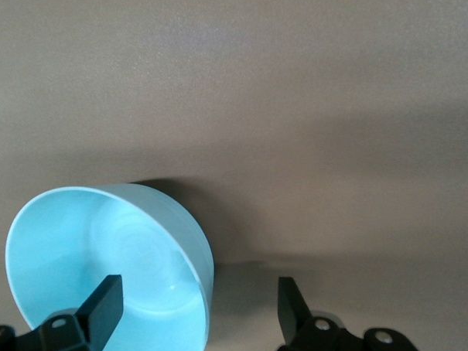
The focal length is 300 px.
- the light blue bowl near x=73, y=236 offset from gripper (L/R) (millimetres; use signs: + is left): 87
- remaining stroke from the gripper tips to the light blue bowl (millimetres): 36
